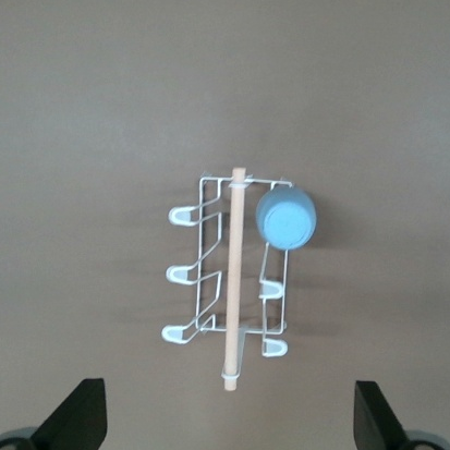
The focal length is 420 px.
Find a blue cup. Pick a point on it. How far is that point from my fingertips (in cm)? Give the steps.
Where the fingertips would meet: at (229, 406), depth ≈ 16.4 cm
Blue cup: at (286, 214), depth ≈ 45.6 cm
Ahead = object depth - fingertip depth = 45.6 - 16.4 = 29.2 cm
Right of the fingertips ≈ 4.2 cm
Down from the fingertips ≈ -9.7 cm
Total distance = √(ahead² + right² + down²) = √(29.2² + 4.2² + (-9.7)²) = 31.1 cm
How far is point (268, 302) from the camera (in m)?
0.640
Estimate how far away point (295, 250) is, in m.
0.625
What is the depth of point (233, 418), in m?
0.675
